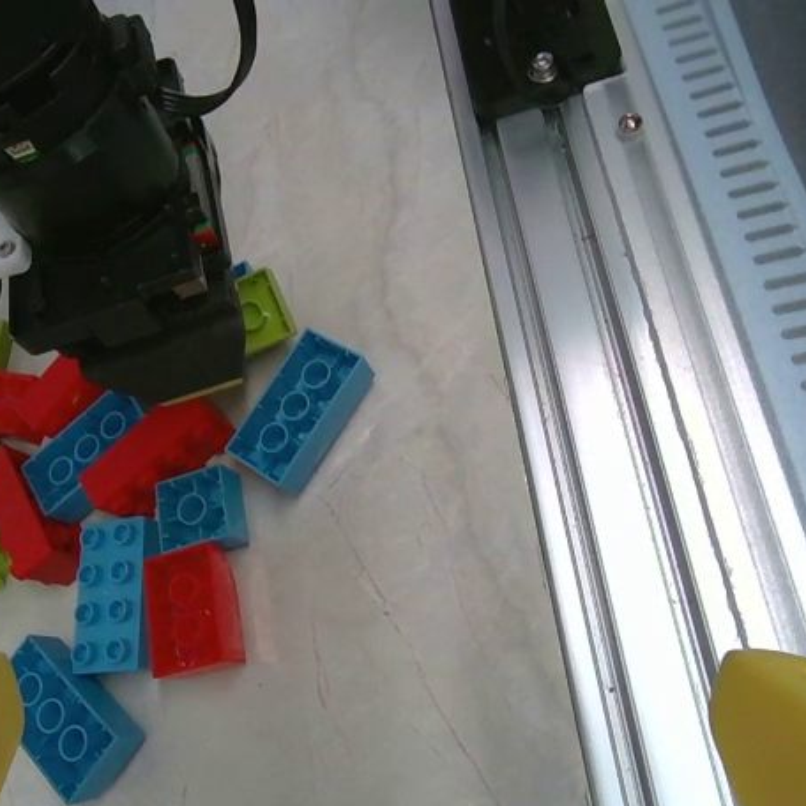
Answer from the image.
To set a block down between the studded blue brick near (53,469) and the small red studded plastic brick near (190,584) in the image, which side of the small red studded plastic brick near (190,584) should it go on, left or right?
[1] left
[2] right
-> [1]
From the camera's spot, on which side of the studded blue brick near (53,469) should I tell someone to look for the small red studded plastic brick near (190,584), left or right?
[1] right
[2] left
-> [1]
